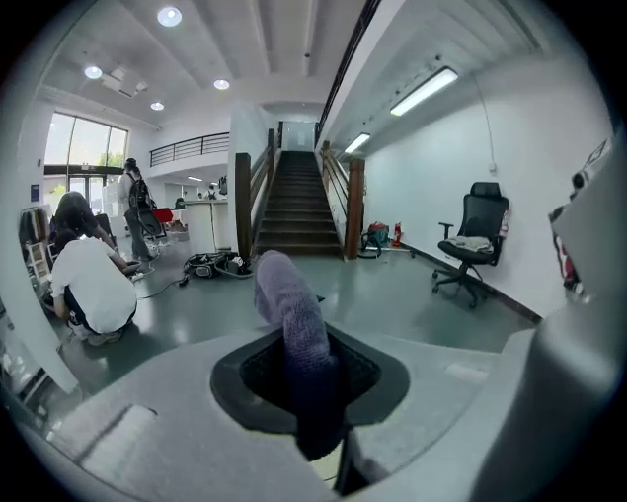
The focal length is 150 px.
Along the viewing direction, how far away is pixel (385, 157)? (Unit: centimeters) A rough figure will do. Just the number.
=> 287
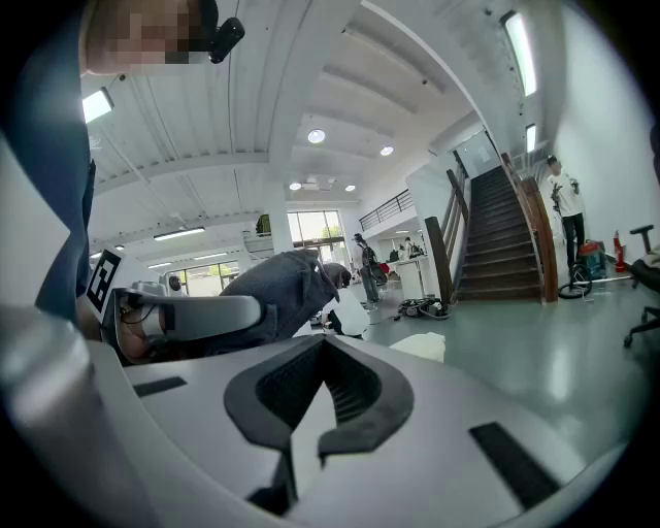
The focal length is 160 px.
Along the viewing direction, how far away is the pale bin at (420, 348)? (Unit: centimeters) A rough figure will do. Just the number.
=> 64
